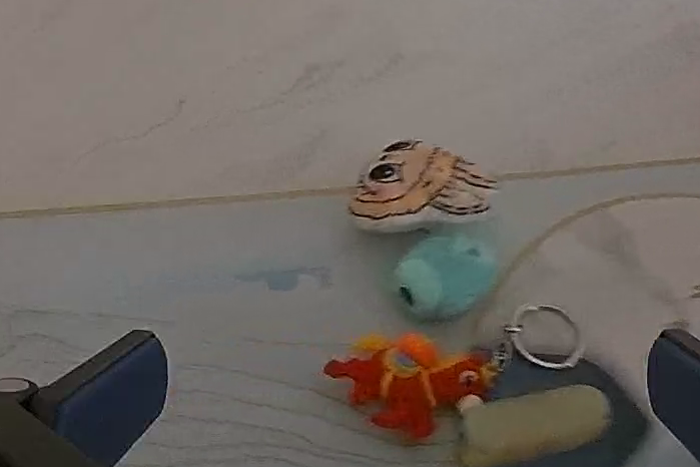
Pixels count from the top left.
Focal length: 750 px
### Would moving the pale yellow tube leftward in the camera view bring it horizontally closer to the orange crab charm?
(A) yes
(B) no
(A) yes

### Excluding the object nearer the right edge of the view, which one remains, the striped fish plush @ column 423, row 185 or the pale yellow tube?
(A) the pale yellow tube
(B) the striped fish plush
(B) the striped fish plush

### With y measured downward from the top of the image, whose center has the lower y number, the pale yellow tube or the round teal plush @ column 445, row 275?
(A) the pale yellow tube
(B) the round teal plush
(B) the round teal plush

